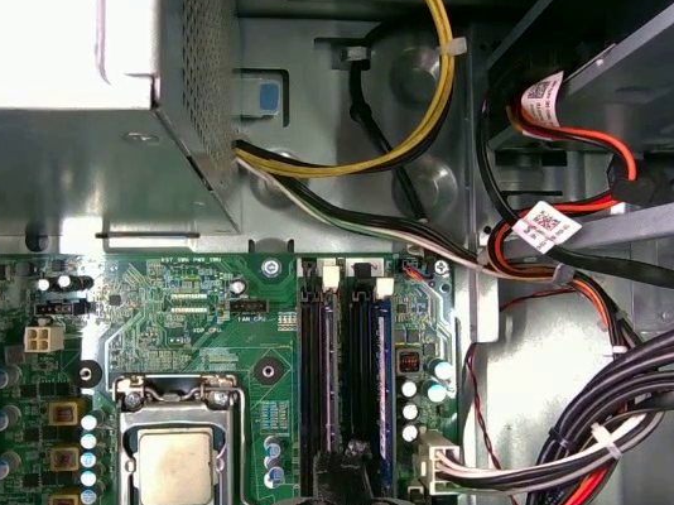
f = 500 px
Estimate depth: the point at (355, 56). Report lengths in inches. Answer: 9.0 in.
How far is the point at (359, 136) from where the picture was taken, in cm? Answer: 23.0 cm.
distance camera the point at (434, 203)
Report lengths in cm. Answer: 23.1 cm.
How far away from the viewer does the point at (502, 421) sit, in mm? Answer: 232 mm.
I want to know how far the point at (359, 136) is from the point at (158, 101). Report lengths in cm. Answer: 16.6 cm.
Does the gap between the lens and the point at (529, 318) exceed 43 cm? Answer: No.
